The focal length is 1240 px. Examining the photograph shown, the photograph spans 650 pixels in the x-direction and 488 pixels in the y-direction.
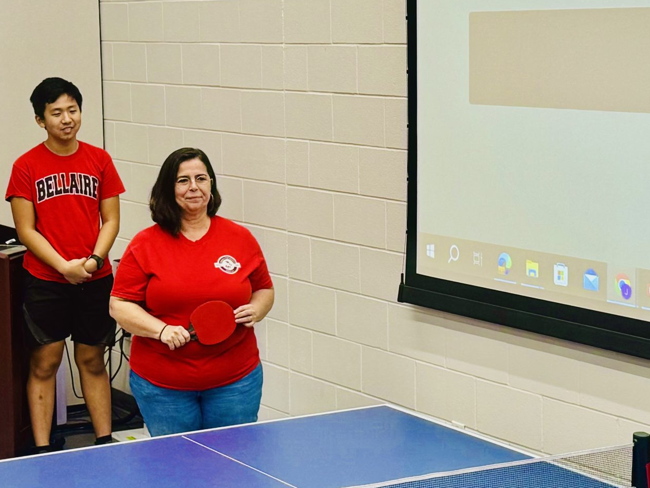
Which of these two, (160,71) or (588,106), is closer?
(588,106)

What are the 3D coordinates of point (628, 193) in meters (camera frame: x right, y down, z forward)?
(0.94, -0.16, 3.78)

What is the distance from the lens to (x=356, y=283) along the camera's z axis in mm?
5146

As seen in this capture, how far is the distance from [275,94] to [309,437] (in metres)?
2.25

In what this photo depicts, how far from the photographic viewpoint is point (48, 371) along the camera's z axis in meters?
5.82

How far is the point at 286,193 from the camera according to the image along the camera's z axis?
5554 millimetres

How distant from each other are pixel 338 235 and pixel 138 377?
1255 millimetres

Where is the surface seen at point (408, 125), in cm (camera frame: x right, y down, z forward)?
(32, -45, 475)

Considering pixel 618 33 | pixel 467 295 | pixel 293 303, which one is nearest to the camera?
pixel 618 33

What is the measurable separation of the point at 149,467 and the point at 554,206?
5.18 feet

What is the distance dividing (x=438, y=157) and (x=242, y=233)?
779 millimetres

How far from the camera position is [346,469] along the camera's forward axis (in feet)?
11.1

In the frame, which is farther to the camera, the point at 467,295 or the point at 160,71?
the point at 160,71

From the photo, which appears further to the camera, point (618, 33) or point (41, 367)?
point (41, 367)

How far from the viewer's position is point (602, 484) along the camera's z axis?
10.1 ft

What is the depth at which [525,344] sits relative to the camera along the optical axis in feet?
14.1

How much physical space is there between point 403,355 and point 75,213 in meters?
1.74

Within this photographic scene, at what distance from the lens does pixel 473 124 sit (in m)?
4.43

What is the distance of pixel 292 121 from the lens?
18.0 ft

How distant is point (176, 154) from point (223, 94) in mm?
1634

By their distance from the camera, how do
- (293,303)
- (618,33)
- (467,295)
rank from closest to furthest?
1. (618,33)
2. (467,295)
3. (293,303)

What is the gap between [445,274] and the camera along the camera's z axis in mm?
4631

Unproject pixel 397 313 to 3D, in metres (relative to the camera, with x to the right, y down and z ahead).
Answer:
(0.29, 0.28, 4.93)
